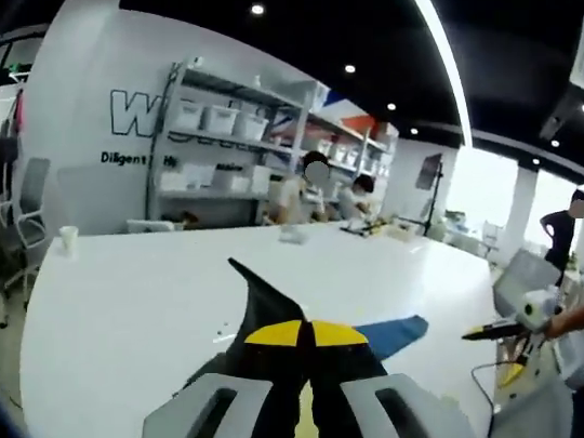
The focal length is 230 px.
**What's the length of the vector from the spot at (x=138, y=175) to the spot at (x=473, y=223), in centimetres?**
Around 645.2 cm.

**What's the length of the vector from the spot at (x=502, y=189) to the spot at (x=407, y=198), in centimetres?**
Around 258.0 cm.

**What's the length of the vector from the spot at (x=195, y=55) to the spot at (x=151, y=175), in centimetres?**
Around 144.0 cm.

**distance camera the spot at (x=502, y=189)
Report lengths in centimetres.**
Around 370.8 cm.

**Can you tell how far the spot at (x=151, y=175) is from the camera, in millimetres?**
Around 2091 mm.

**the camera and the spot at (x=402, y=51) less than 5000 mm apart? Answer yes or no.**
Yes.

